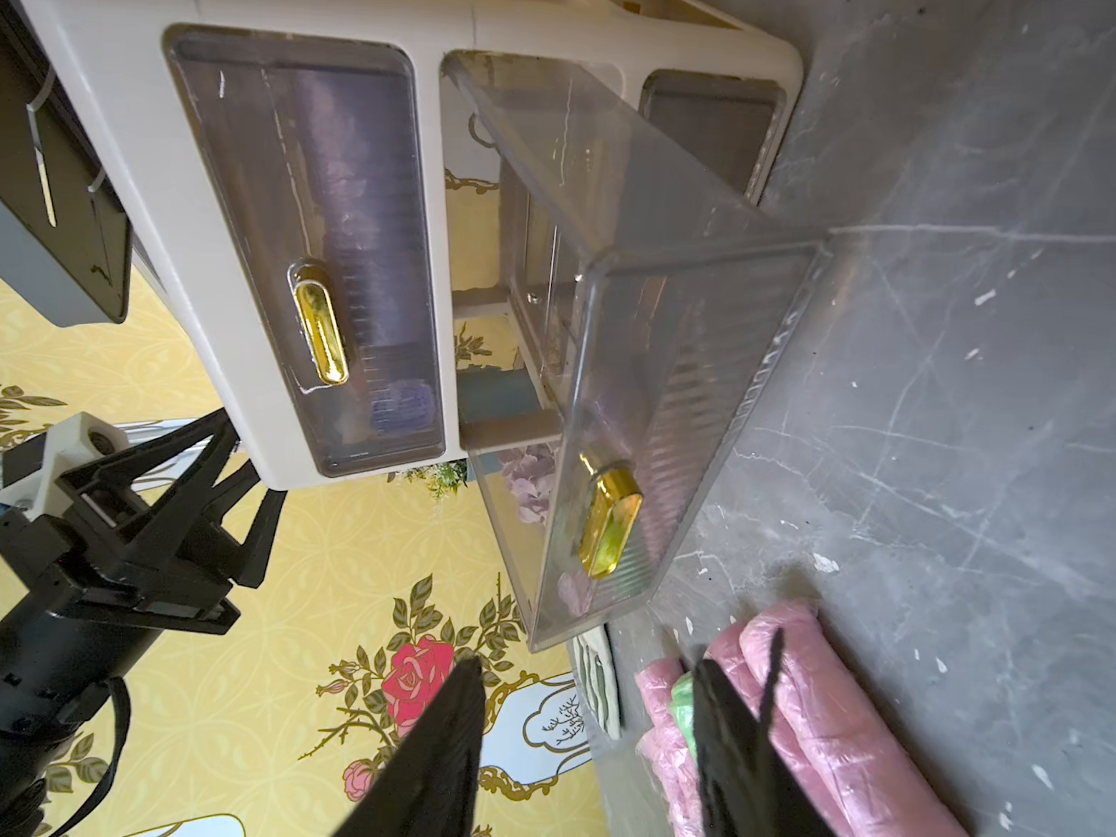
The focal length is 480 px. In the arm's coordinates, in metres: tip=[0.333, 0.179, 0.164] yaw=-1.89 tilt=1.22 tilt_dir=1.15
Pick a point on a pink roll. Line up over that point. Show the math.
Pink roll: at (868, 772)
Where the gripper would land: (1073, 525)
Offset right in the image ~ -0.020 m
Offset up in the image ~ -0.118 m
Image right, in the arm's axes = (cos(yaw), sin(yaw)) = (cos(-1.89), sin(-1.89)) = (-0.314, -0.949)
Image up, in the arm's axes = (-sin(yaw), cos(yaw)) = (0.949, -0.314)
Move = offset right * image right + offset up * image up = -0.020 * (-0.314, -0.949) + (-0.118) * (0.949, -0.314) = (-0.106, 0.056) m
New position = tip + move = (0.333, 0.179) + (-0.106, 0.056) = (0.227, 0.235) m
Length of the move = sqrt((-0.106)**2 + 0.056**2) = 0.120 m
Lined up before moving (within 0.02 m)? 0.120 >= 0.02, so no
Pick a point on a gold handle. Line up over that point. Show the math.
Gold handle: at (310, 280)
Where the gripper would land: (1073, 525)
Offset right in the image ~ -0.152 m
Offset up in the image ~ 0.057 m
Image right, in the arm's axes = (cos(yaw), sin(yaw)) = (cos(-1.89), sin(-1.89)) = (-0.314, -0.949)
Image up, in the arm's axes = (-sin(yaw), cos(yaw)) = (0.949, -0.314)
Move = offset right * image right + offset up * image up = -0.152 * (-0.314, -0.949) + 0.057 * (0.949, -0.314) = (0.102, 0.126) m
New position = tip + move = (0.333, 0.179) + (0.102, 0.126) = (0.435, 0.305) m
Length of the move = sqrt(0.102**2 + 0.126**2) = 0.162 m
Lined up before moving (within 0.02 m)? 0.162 >= 0.02, so no
